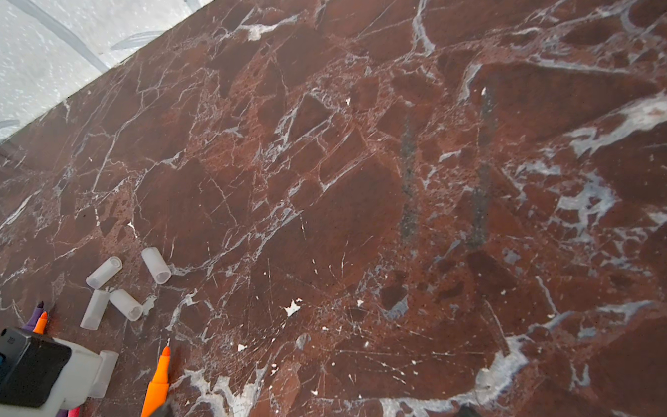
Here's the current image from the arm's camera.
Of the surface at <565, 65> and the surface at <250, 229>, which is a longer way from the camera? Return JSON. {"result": "surface at <250, 229>"}
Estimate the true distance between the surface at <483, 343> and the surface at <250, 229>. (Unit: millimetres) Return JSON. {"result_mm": 189}
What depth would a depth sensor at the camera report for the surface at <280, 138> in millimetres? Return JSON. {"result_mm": 308}
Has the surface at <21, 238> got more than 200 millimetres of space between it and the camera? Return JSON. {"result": true}
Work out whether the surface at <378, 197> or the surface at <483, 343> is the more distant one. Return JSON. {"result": "surface at <378, 197>"}
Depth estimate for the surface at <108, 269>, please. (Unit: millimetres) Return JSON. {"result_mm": 328}
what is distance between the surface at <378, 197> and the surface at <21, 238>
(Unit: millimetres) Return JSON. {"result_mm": 519}
